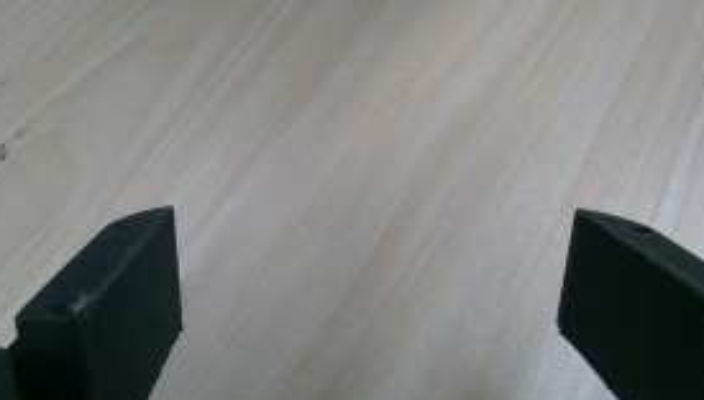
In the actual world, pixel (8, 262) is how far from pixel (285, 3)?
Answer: Around 0.125 meters, point to point.
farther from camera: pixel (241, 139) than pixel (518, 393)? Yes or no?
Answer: Yes
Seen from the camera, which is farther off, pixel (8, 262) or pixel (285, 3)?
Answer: Pixel (285, 3).
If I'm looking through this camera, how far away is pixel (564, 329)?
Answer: Approximately 0.102 meters.
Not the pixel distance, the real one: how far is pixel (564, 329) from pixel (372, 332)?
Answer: About 0.053 meters.
